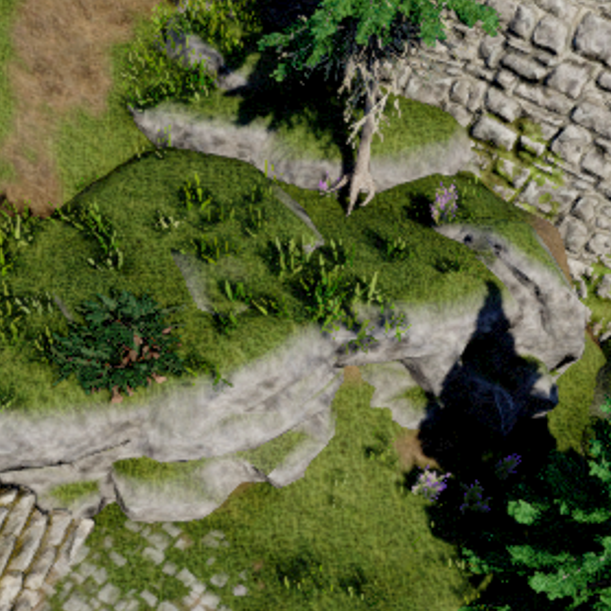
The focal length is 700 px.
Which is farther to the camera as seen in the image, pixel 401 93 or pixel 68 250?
pixel 401 93

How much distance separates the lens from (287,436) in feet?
40.3

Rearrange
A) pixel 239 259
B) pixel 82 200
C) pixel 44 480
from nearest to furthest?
pixel 44 480
pixel 239 259
pixel 82 200

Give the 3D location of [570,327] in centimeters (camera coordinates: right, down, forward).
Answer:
(491, 52, 1363)

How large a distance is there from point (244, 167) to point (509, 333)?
624 cm

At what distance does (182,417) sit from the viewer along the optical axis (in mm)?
11141

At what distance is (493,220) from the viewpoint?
45.1 feet

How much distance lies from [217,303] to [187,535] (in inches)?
161

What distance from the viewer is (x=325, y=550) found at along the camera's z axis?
11593 mm

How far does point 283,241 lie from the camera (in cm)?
1336

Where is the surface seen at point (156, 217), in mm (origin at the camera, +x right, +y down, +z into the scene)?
(-2912, -1581, 13950)

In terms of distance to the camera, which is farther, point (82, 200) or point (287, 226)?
point (82, 200)

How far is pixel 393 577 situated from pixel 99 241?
26.9 feet

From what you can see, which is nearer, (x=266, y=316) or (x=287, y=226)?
(x=266, y=316)

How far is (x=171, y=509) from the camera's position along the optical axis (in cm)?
1176

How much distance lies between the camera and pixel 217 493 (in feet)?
39.7

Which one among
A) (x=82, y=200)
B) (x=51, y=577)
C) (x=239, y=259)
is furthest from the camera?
(x=82, y=200)

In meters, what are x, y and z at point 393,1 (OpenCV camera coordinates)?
(1.28, -4.49, 11.99)

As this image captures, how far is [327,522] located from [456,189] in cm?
727

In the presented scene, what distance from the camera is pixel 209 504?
12.0m

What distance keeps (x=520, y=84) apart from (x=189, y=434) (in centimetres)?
984

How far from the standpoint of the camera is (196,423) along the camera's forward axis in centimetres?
1117

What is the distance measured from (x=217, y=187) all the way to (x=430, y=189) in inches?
170
